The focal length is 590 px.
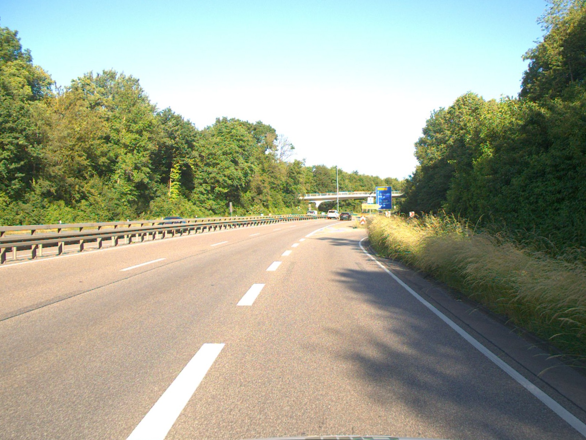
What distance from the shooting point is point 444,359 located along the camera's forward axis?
20.9 feet

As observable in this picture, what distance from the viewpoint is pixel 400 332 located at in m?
7.63

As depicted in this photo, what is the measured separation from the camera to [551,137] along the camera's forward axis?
18157 mm

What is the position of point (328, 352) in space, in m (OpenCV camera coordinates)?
(0.40, 1.39, 6.54)

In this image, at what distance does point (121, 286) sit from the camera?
1231 centimetres

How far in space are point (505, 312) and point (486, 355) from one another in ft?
8.46

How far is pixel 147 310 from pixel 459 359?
511 cm

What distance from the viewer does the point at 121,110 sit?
257 feet

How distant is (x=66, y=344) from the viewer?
7.02 m

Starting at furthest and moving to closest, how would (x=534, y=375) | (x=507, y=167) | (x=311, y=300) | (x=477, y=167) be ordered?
(x=477, y=167), (x=507, y=167), (x=311, y=300), (x=534, y=375)

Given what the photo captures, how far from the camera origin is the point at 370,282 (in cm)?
1342

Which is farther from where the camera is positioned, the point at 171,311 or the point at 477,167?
the point at 477,167

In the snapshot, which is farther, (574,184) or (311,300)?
(574,184)

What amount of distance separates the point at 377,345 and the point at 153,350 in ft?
8.44

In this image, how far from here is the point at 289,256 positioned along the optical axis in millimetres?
21094

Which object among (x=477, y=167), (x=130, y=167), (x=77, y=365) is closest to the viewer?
(x=77, y=365)

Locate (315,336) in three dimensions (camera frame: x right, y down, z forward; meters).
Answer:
(0.29, 1.41, 7.50)

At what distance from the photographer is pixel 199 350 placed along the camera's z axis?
6.63 meters

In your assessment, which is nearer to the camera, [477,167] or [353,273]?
[353,273]

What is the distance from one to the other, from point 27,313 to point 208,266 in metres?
7.89

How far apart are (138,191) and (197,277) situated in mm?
68362

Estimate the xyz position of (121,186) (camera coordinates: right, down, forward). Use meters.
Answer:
(-22.67, -4.22, 79.29)

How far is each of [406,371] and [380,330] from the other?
2015 mm
